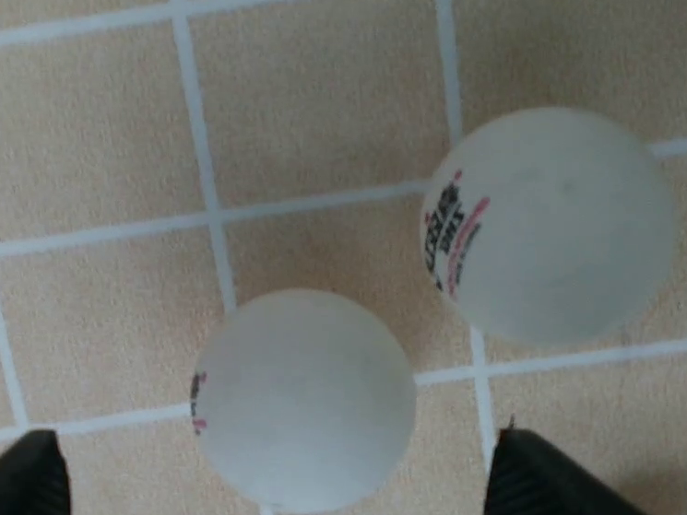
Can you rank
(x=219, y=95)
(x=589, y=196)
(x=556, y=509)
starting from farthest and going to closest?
(x=219, y=95) → (x=589, y=196) → (x=556, y=509)

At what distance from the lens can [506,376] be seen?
171mm

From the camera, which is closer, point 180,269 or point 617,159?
point 617,159

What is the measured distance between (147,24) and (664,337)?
4.58 inches

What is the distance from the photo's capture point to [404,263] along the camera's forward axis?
0.17 meters

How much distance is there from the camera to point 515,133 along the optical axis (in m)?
0.13

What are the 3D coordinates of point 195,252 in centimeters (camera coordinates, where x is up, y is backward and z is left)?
(0.1, -16.2, 2.9)

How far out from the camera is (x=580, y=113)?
137mm

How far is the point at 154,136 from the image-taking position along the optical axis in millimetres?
157

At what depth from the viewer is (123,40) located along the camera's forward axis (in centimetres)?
15.4

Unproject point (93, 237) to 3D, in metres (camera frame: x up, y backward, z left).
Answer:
(0.004, -0.160, 0.049)

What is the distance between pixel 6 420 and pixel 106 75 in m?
0.07

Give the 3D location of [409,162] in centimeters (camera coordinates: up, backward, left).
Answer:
(1.8, -16.1, -1.2)

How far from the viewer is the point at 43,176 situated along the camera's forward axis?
15.7 cm

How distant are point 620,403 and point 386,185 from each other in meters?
0.07

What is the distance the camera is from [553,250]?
0.419 feet

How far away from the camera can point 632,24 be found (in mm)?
158

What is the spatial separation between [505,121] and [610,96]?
1.26 inches

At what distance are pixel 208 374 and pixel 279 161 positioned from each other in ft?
0.15

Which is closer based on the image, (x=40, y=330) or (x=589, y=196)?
(x=589, y=196)

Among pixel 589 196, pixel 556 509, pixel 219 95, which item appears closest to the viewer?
pixel 556 509

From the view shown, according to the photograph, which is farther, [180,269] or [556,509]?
[180,269]

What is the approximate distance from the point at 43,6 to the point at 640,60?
0.11m
